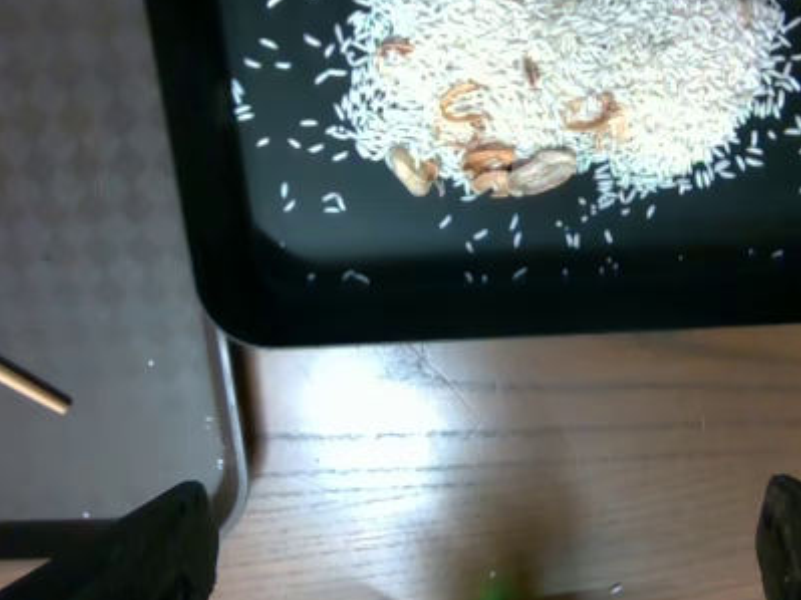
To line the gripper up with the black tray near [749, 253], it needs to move 11 cm to the right.
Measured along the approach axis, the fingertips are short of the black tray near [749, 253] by 18 cm.
